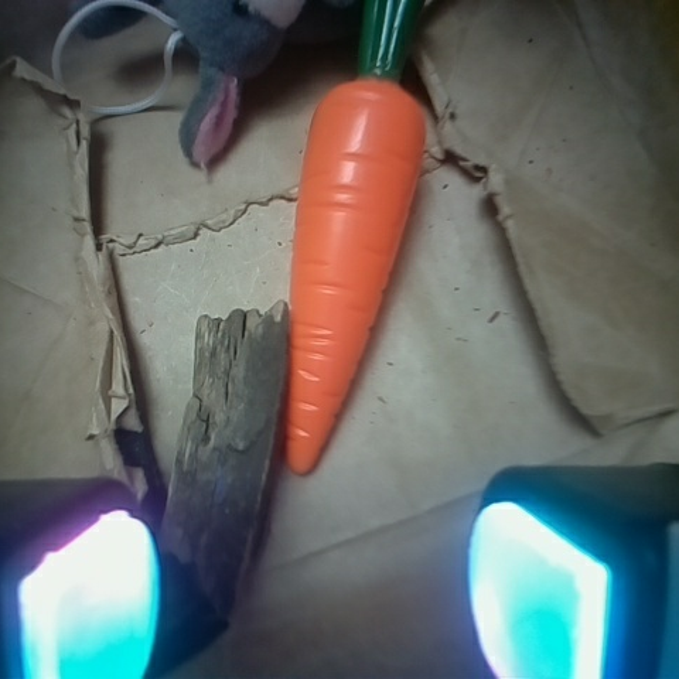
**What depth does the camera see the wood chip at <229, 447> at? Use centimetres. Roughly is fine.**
About 11 centimetres.

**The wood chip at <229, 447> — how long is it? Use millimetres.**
66 millimetres or so.

